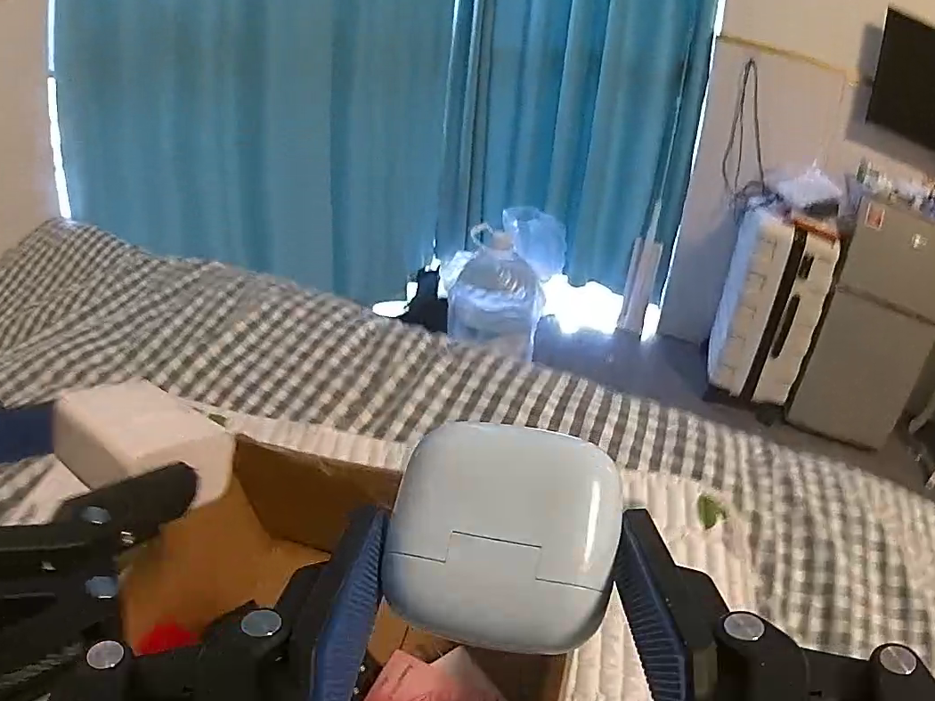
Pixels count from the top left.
Input: Which side of centre, left or right, is the only one the part of the small fridge at (872, 330) is absent from?
[A] right
[B] left
Output: B
Input: Suppose the picture is shown in a mirror. Does the small fridge at (872, 330) then appear on the left?
[A] yes
[B] no
Output: A
